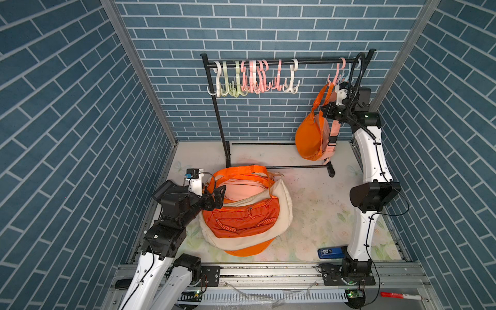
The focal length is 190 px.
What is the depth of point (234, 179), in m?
0.920
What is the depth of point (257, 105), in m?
1.074
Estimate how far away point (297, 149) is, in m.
1.131
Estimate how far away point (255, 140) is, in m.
1.277
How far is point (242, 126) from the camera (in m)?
1.181
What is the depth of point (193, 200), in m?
0.573
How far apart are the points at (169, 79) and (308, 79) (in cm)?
69.7
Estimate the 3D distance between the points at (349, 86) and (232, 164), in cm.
70.1
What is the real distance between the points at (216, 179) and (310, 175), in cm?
52.8
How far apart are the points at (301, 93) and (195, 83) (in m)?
0.552
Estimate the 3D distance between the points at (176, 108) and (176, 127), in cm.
14.9
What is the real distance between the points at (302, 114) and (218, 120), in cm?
50.8
